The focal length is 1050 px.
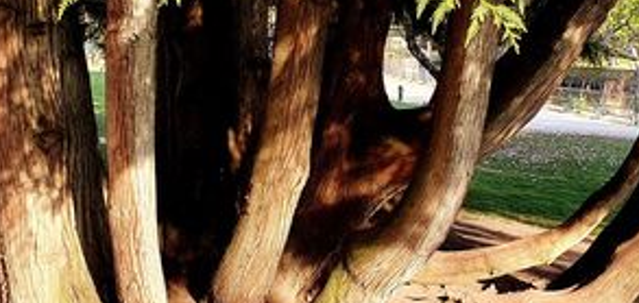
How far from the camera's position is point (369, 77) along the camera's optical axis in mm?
6802

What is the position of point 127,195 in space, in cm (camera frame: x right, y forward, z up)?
(-90, 494, -20)

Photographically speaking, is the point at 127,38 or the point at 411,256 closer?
the point at 127,38

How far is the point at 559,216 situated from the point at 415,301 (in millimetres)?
6499

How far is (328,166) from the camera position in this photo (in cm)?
690

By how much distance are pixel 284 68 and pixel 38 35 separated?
3.99 ft

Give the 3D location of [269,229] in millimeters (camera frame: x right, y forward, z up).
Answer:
(-262, 5498, -409)

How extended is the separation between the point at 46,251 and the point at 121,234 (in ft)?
1.49

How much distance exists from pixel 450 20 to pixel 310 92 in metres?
0.80

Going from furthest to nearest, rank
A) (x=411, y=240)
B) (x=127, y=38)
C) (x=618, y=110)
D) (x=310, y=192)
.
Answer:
1. (x=618, y=110)
2. (x=310, y=192)
3. (x=411, y=240)
4. (x=127, y=38)

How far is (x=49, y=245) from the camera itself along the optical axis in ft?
17.3

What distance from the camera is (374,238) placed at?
560cm

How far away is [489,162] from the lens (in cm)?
2019

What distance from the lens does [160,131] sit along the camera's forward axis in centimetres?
737

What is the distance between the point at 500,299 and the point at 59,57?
353cm

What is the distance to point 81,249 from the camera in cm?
567

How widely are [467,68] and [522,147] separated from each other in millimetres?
18728

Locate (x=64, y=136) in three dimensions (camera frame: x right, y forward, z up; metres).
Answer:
(-1.30, 5.36, 0.08)

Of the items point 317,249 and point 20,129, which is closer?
point 20,129

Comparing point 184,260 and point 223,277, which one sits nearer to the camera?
point 223,277

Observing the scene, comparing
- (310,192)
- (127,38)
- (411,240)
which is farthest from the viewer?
(310,192)

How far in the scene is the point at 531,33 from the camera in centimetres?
612

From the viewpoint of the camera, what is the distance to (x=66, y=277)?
17.5 feet
